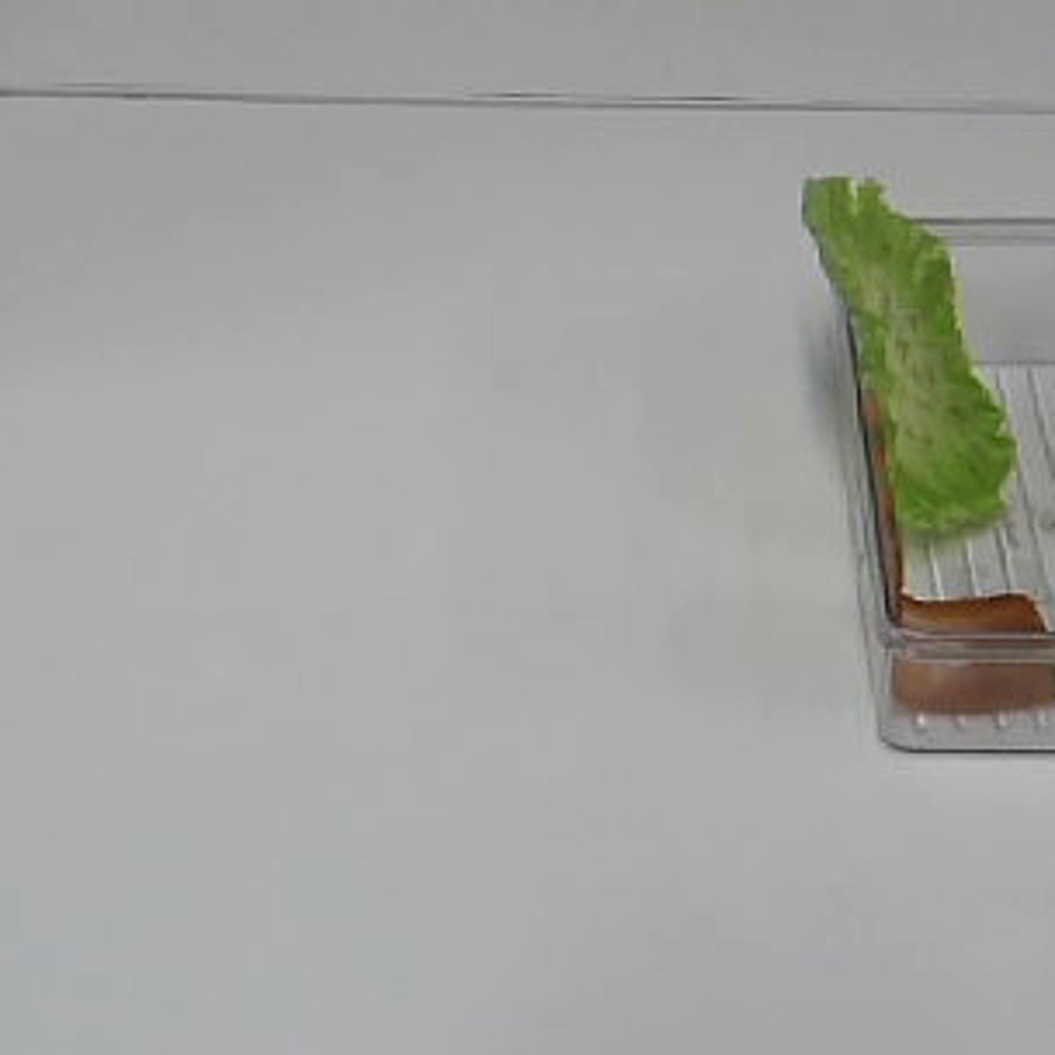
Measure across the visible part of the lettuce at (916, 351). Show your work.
Actual span ≈ 10.8 cm
Opposite edges: (863, 183), (971, 527)
Apparent span = √((971 − 863)² + (527 − 183)²) = 361 px
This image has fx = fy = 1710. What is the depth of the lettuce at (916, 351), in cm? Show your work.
Depth = focal length × actual span / apparent span = 1710 × 10.8 / 361 = 51.2 cm
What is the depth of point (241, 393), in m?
0.575
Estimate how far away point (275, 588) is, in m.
0.513
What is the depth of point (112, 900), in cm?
43.9
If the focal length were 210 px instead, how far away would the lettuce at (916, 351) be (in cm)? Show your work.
Depth = focal length × actual span / apparent span = 210 × 10.8 / 361 = 6.3 cm
